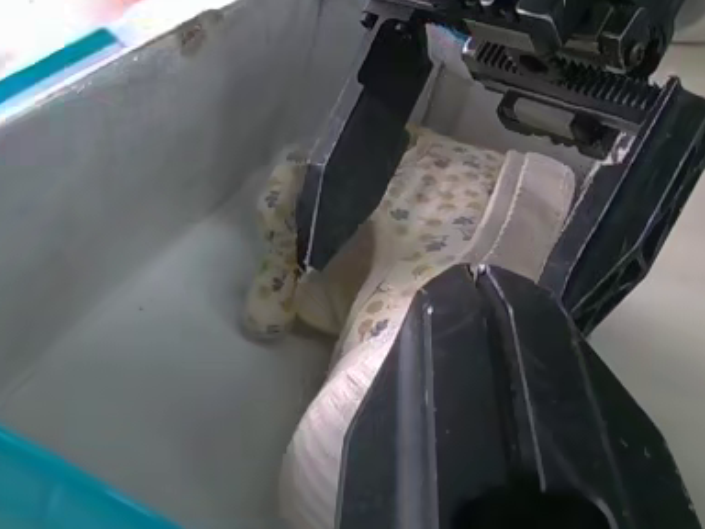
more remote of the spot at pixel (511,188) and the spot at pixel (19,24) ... the spot at pixel (19,24)
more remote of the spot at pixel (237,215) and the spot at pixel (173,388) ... the spot at pixel (237,215)
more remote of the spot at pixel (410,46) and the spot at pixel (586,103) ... the spot at pixel (410,46)
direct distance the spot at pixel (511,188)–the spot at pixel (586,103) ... 0.06 m
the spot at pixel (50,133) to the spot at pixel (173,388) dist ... 0.08 m
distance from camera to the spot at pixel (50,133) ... 0.19 m
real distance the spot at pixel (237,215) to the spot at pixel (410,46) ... 0.11 m
